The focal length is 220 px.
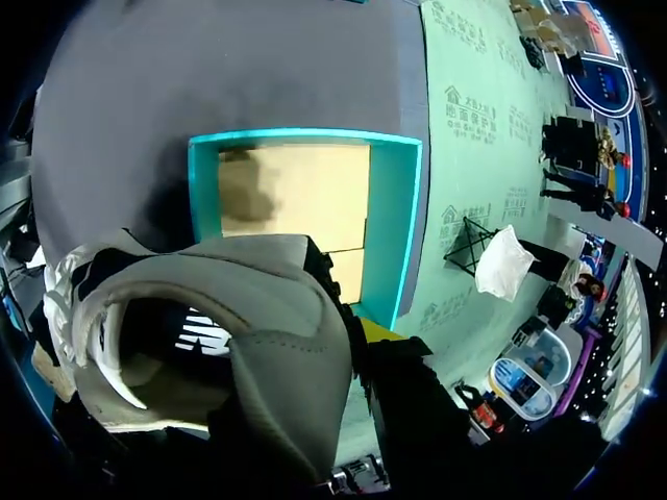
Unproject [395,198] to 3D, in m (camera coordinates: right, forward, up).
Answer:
(0.092, 0.344, 0.067)

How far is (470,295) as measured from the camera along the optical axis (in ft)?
7.279

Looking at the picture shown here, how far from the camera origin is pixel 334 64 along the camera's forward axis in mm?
315

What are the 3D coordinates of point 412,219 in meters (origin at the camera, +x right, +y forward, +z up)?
(0.109, 0.315, 0.031)

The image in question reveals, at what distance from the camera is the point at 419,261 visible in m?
1.669

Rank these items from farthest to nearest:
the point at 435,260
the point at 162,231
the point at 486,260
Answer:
the point at 435,260, the point at 486,260, the point at 162,231

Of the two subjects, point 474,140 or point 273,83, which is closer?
point 273,83

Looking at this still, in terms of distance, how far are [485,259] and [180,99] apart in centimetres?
186.8

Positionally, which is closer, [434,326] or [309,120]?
[309,120]

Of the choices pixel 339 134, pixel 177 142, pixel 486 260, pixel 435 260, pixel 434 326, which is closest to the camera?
pixel 339 134

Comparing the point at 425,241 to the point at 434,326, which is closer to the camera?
the point at 425,241

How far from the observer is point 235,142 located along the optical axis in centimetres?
24.1

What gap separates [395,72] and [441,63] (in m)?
1.406

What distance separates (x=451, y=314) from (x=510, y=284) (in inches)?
36.72

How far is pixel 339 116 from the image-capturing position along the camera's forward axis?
359 mm

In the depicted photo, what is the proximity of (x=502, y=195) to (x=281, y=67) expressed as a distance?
7.938 ft

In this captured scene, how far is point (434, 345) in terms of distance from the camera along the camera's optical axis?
7.680ft

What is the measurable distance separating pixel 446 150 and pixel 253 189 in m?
1.529

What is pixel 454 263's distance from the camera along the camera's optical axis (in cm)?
177.7

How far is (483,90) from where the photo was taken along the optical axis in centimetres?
133.9

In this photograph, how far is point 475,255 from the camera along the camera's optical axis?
1.913 m

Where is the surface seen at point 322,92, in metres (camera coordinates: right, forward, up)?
(-0.028, 0.332, 0.264)

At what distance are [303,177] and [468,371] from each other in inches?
207.27
